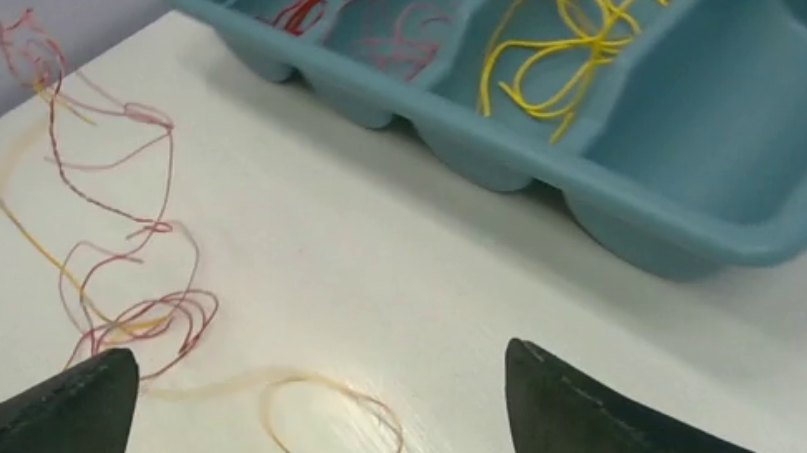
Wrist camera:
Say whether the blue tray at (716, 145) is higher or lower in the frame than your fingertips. higher
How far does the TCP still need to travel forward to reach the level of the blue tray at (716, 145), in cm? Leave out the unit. 24.4
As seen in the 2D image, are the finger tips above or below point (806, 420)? above
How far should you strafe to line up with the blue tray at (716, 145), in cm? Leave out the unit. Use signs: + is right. +24.3
